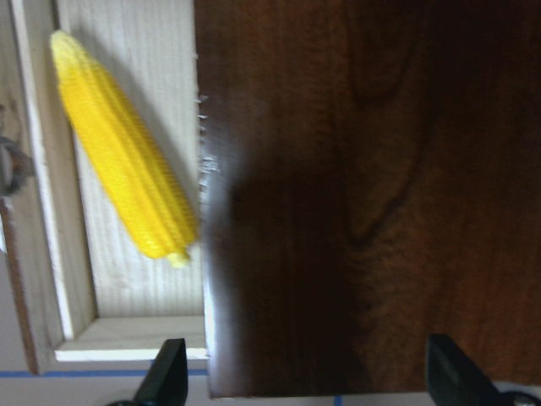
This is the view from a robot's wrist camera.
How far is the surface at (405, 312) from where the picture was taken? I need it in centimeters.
26.6 cm
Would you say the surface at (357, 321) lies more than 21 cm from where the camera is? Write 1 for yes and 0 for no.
1
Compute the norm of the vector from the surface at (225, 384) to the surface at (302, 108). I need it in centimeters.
19.3 cm
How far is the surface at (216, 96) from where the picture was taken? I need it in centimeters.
22.8 cm
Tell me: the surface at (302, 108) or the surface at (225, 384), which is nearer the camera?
the surface at (302, 108)
